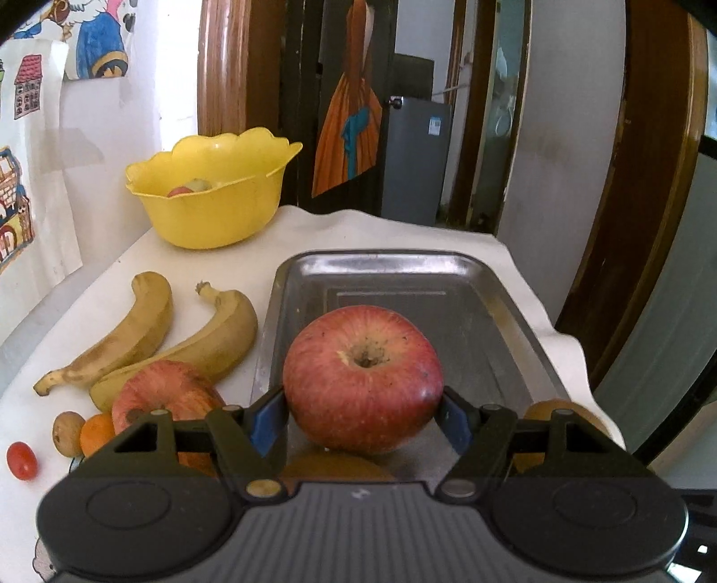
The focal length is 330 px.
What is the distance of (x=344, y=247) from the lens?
1.260 ft

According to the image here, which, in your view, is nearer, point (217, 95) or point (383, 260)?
point (383, 260)

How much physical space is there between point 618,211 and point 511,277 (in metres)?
0.591

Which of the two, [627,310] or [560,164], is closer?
[627,310]

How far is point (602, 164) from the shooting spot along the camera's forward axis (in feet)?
2.381

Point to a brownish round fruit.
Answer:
(67, 433)

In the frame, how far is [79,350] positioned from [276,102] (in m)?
0.555

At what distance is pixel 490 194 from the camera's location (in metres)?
2.138

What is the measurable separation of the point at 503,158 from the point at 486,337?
2.193m

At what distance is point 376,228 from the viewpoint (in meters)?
0.437

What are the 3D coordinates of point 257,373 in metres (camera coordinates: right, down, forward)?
(-0.065, 0.039, 0.200)

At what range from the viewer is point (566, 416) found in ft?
0.278

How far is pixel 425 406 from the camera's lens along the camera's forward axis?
0.409 ft

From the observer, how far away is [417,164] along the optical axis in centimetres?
169.3

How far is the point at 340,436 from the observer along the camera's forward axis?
11.8cm

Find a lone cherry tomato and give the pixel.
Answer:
(21,460)

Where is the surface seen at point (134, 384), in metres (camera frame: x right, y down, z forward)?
(-0.110, 0.035, 0.131)

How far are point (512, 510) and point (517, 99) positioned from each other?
5.574ft

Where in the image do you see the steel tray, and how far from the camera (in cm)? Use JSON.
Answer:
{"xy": [484, 287], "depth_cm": 30.0}

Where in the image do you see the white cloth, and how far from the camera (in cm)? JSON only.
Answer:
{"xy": [215, 265], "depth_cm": 33.2}

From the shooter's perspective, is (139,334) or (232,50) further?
(232,50)
